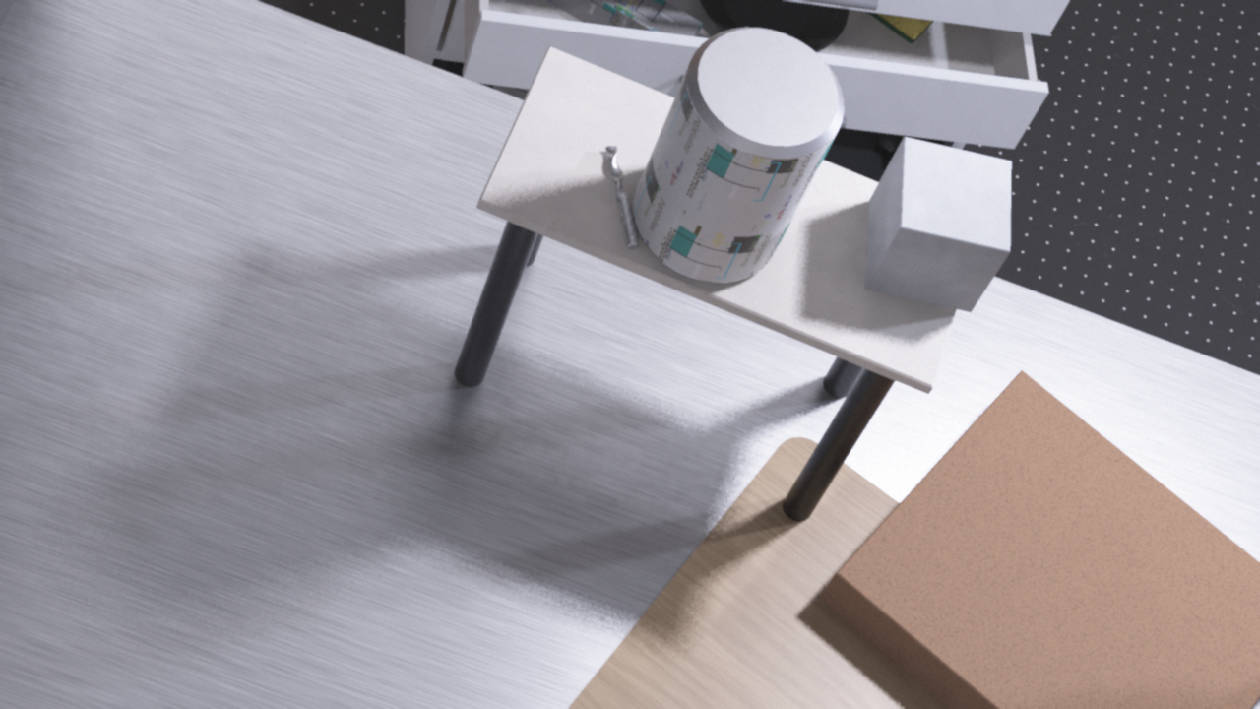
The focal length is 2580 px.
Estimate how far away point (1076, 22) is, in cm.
292.6
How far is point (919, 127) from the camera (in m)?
2.461
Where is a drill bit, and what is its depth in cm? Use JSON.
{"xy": [622, 201], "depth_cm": 124.3}
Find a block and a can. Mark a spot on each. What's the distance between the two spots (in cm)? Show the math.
Block: pixel (938, 225), depth ≈ 121.9 cm
Can: pixel (736, 154), depth ≈ 115.0 cm
Difference in the image plane ≈ 10.2 cm
Depth difference = 121.9 − 115.0 = 6.9 cm
Distance = √(difference in the image plane² + depth difference²) = √(10.2² + 6.9²) = 12.3 cm
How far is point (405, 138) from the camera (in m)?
1.440
